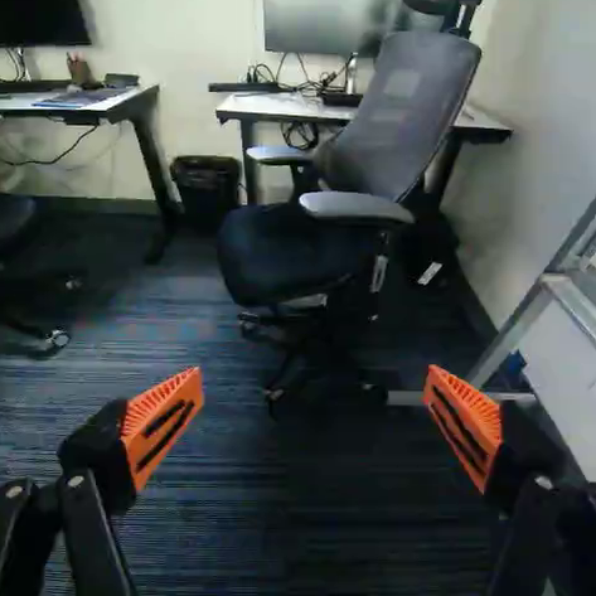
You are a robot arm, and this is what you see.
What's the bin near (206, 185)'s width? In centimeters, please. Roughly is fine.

about 33 centimeters

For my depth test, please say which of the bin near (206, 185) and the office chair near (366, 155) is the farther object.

the bin

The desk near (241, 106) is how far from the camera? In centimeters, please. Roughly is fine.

about 121 centimeters

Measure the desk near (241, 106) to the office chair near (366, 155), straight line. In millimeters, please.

about 705 millimeters

